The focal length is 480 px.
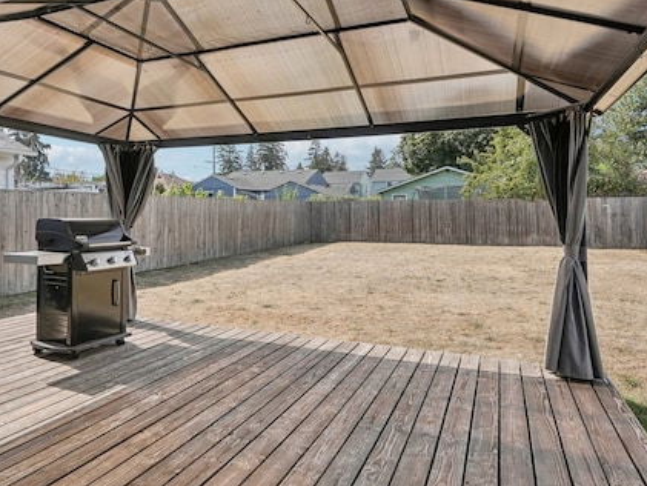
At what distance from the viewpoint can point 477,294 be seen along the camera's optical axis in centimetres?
784

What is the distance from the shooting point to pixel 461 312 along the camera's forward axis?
6.59 m

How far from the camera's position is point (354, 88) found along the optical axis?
14.0 feet

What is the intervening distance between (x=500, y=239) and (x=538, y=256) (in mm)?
2724

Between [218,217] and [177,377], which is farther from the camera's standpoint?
[218,217]

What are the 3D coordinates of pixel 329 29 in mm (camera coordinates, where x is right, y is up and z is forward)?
(35, 1548, 3465)

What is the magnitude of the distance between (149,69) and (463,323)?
4.51 m

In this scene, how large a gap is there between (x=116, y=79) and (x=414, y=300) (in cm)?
509

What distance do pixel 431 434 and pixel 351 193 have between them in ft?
115

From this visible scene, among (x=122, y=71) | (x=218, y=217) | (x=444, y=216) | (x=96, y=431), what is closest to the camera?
(x=96, y=431)

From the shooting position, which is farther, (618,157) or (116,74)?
(618,157)

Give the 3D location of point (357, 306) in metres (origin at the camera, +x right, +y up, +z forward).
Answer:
(0.44, -0.89, 6.88)

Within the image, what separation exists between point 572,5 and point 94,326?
4.09m

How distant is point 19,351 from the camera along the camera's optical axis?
395 centimetres

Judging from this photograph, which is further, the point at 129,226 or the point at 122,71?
the point at 129,226

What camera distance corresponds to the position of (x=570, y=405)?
339 centimetres

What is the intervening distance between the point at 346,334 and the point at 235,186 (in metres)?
28.2

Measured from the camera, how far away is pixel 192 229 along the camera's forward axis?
34.0 feet

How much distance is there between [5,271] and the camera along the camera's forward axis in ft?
20.6

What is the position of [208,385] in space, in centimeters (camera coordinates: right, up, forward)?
(-84, -103, 343)

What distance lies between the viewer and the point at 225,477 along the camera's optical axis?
7.43 ft

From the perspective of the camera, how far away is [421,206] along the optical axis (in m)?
16.0

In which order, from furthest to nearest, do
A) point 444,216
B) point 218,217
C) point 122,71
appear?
point 444,216 → point 218,217 → point 122,71
